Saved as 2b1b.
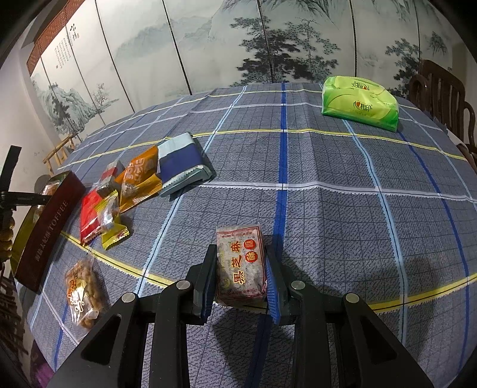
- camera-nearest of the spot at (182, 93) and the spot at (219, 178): the spot at (219, 178)
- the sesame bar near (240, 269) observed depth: 10.3cm
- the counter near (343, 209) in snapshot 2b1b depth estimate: 14.1cm
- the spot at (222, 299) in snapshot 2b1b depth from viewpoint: 9.5cm
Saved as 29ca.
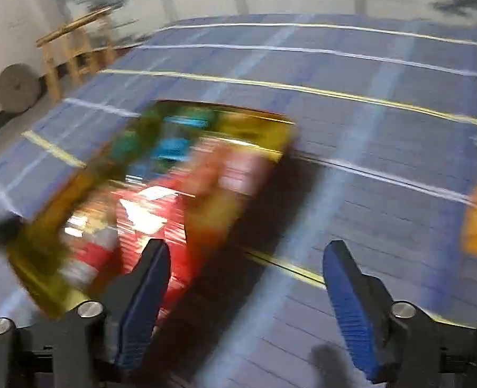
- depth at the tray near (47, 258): 27.5cm
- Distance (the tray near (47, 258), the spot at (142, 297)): 24.4cm
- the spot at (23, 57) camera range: 240.8cm
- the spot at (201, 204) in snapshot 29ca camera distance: 28.3cm
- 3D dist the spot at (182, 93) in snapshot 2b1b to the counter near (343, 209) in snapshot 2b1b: 114.8cm
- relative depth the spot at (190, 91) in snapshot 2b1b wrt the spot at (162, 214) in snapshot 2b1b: 76.8cm
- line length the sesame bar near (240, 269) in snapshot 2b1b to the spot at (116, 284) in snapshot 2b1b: 12.5cm
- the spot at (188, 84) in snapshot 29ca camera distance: 46.5cm
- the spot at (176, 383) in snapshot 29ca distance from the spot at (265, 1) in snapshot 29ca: 127.6cm
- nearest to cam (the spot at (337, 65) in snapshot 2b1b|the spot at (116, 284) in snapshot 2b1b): the spot at (116, 284) in snapshot 2b1b
